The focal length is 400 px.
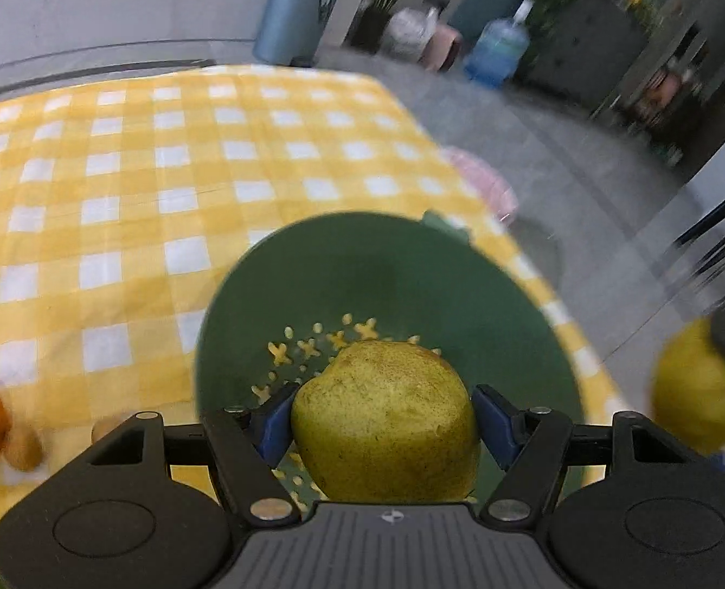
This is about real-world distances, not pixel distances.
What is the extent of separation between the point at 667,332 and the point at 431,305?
5.047 feet

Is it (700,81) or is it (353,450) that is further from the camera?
(700,81)

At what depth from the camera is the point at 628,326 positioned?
45.15 inches

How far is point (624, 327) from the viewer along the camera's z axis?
1.137 meters

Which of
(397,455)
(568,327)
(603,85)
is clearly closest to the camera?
(397,455)

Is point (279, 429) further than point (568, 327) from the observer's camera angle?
No

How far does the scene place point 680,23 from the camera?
2417 millimetres

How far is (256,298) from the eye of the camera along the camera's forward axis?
17.8cm

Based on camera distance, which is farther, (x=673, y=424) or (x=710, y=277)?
(x=710, y=277)

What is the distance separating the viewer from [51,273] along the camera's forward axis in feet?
0.646

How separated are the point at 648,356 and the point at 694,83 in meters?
4.485

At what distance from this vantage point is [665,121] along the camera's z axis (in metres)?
3.482

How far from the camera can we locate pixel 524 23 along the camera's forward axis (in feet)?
6.016

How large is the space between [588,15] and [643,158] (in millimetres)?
1650

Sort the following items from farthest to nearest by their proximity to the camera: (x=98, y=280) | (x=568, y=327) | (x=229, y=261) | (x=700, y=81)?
(x=700, y=81) > (x=568, y=327) > (x=229, y=261) > (x=98, y=280)

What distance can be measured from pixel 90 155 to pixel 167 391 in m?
0.209

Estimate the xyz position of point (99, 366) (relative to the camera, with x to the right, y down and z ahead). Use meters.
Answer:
(-0.142, 0.038, 0.182)

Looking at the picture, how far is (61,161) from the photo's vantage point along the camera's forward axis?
0.797ft

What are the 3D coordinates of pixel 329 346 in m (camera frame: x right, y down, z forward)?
(-0.019, 0.031, 0.240)

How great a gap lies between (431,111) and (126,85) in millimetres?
1375

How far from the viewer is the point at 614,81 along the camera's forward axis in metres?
2.403

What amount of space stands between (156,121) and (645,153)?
13.757ft

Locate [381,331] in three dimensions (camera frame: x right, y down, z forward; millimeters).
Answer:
(12, 23, 254)
